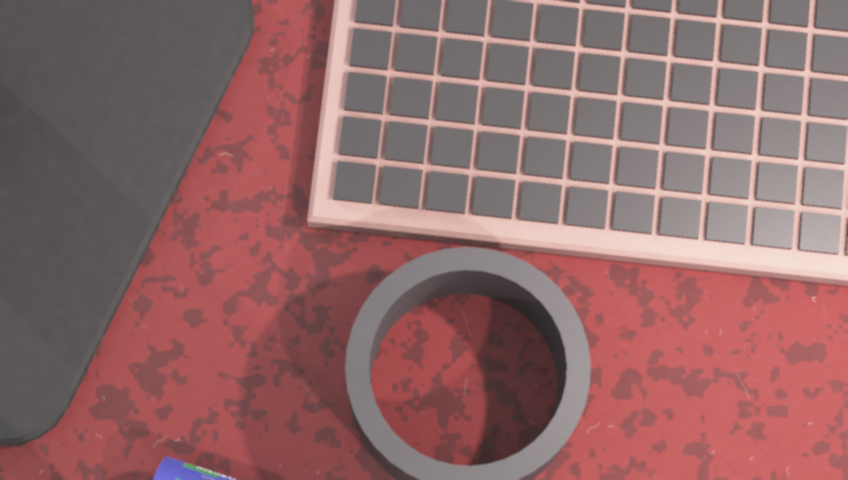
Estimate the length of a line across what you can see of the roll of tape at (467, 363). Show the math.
True span ~ 9.4 cm
Opposite edges: (346, 363), (590, 363)
Apparent span = 590 - 346 = 244 px
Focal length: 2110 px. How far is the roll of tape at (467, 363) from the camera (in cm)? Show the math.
Distance from the camera = focal length * true span / apparent span = 2110 * 9.4 / 244 = 81.3 cm
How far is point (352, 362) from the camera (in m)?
0.81
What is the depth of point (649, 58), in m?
0.87
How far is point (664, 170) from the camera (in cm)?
86.2
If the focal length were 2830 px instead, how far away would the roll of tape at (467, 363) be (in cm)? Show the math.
Distance from the camera = focal length * true span / apparent span = 2830 * 9.4 / 244 = 109.0 cm
